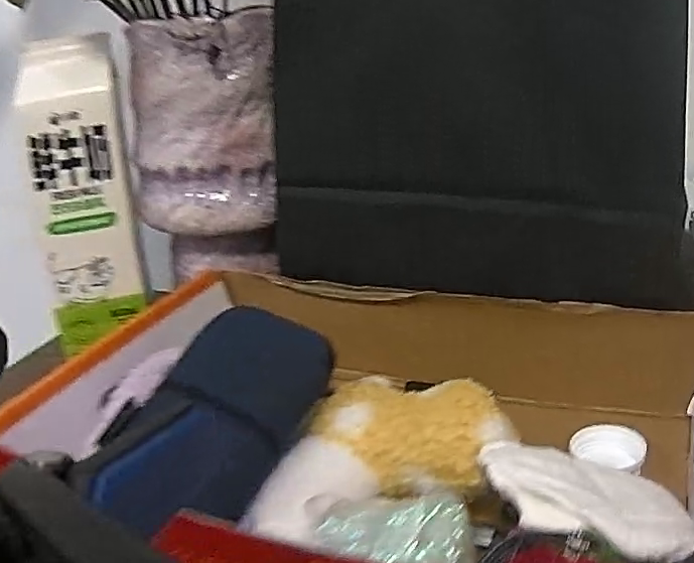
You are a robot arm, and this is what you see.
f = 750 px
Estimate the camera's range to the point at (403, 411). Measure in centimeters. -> roughly 35.2 centimeters
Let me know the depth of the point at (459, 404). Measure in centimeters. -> roughly 35.6 centimeters
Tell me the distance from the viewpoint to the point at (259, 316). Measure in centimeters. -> roughly 38.2 centimeters
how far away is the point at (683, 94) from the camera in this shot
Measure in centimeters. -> roughly 34.9 centimeters
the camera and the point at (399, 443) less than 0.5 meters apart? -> yes
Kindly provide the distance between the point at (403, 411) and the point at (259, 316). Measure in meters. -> roughly 0.088 meters
